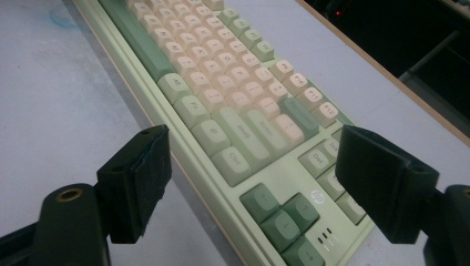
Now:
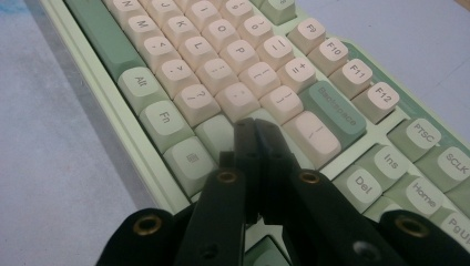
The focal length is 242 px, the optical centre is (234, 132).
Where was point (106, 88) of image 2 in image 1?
[150, 84]
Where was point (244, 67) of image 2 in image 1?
[242, 83]
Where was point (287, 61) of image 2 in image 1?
[270, 83]
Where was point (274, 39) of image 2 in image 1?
[261, 69]
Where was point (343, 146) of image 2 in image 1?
[306, 136]
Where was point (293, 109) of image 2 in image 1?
[274, 111]
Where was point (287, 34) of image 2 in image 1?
[268, 68]
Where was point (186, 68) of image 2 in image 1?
[205, 78]
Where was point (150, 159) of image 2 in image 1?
[183, 130]
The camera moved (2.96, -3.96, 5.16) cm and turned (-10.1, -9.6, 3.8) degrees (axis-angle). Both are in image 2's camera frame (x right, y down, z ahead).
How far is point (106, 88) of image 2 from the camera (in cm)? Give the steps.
In image 1: (150, 84)
Lens distortion: small
Without the rotation = (150, 84) rotated by (10.1, 9.6, -3.8) degrees = (186, 45)
Shift in x = 186 − 106 = 80 px
Pixels from centre = 186 − 234 = -48 px
Depth = (focal length × move right − pixels from centre × move ahead) ÷ shift = (242 × 2.96 − (-48) × 5.16) ÷ 80 = (716.32 − (-247.68)) ÷ 80 = 964 ÷ 80 = 12.1 cm
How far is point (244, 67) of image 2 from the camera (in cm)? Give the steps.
In image 1: (242, 83)
Lens distortion: small
Without the rotation = (242, 83) rotated by (10.1, 9.6, -3.8) degrees = (280, 33)
Shift in x = 280 − 244 = 36 px
Pixels from centre = 280 − 234 = 46 px
Depth = (focal length × move right − pixels from centre × move ahead) ÷ shift = (242 × 2.96 − 46 × 5.16) ÷ 36 = (716.32 − 237.36) ÷ 36 = 478.96 ÷ 36 = 13.3 cm
